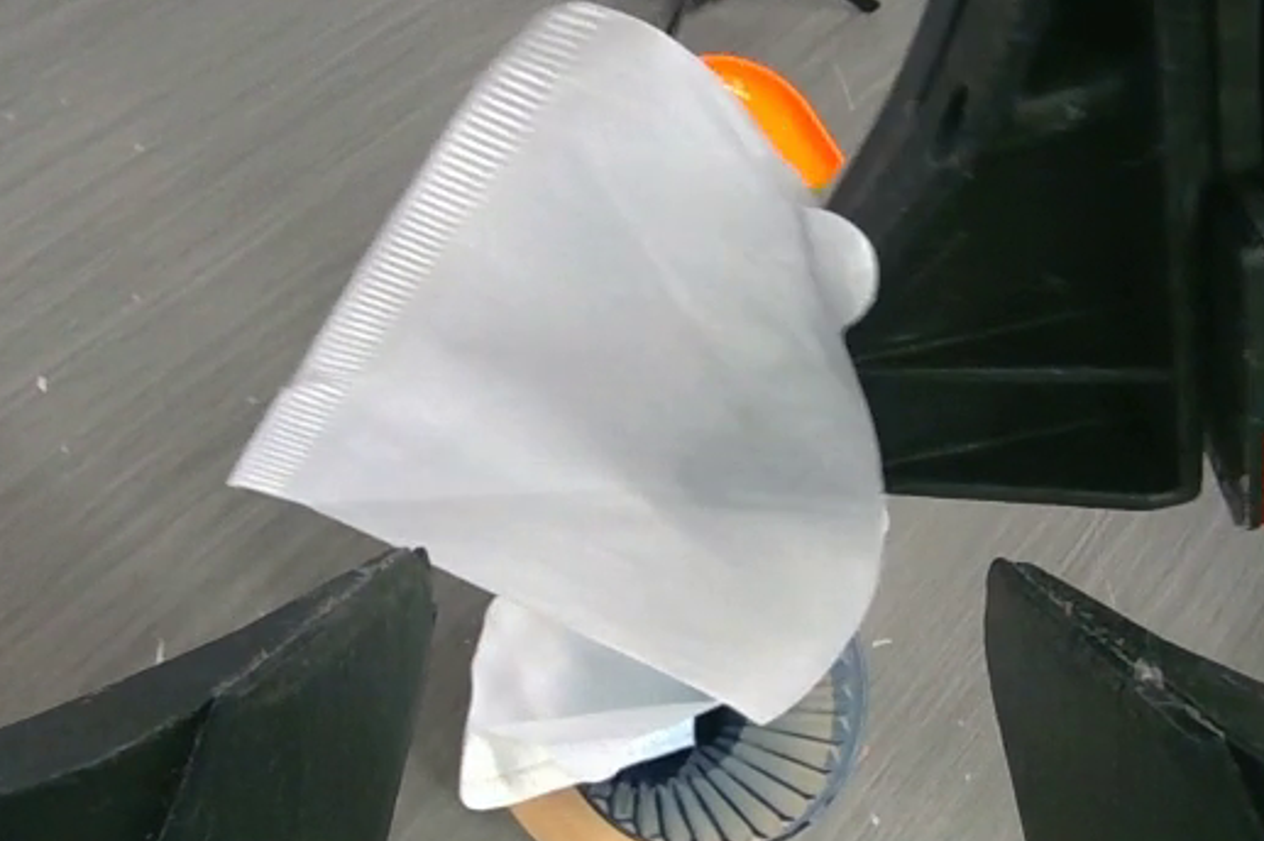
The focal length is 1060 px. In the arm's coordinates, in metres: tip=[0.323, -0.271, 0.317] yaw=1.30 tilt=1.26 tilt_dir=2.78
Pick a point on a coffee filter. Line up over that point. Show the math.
Coffee filter: at (617, 394)
Where the gripper would land: (646, 627)
Error right in the picture ≈ -0.013 m
Error up in the picture ≈ 0.028 m
Picture right, in the arm's axes = (cos(yaw), sin(yaw)) = (cos(1.30), sin(1.30)) = (0.267, 0.964)
Picture up, in the arm's axes = (-sin(yaw), cos(yaw)) = (-0.964, 0.267)
Move = error right * picture right + error up * picture up = -0.013 * (0.267, 0.964) + 0.028 * (-0.964, 0.267) = (-0.030, -0.005) m
Goal = tip + move = (0.323, -0.271) + (-0.030, -0.005) = (0.293, -0.276) m
Distance to move = sqrt((-0.030)^2 + (-0.005)^2) = 0.030 m
Lined up already (within 0.02 m)? 0.030 >= 0.02, so no
